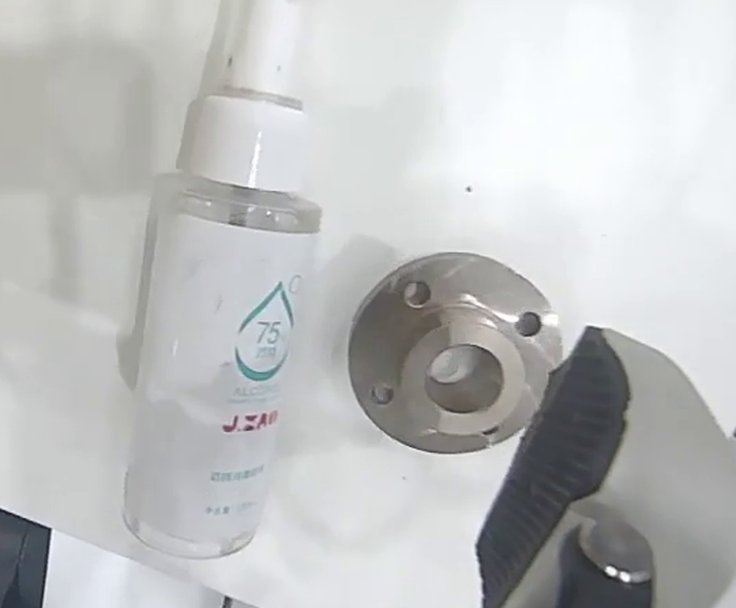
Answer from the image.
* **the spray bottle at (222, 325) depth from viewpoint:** 14.8 centimetres.
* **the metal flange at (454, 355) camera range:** 17.6 centimetres.
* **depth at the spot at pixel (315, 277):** 18.4 centimetres.
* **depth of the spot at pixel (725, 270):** 18.7 centimetres.
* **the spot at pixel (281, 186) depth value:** 15.2 centimetres.
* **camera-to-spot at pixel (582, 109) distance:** 17.6 centimetres.
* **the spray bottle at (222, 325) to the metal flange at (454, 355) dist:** 6.3 centimetres.
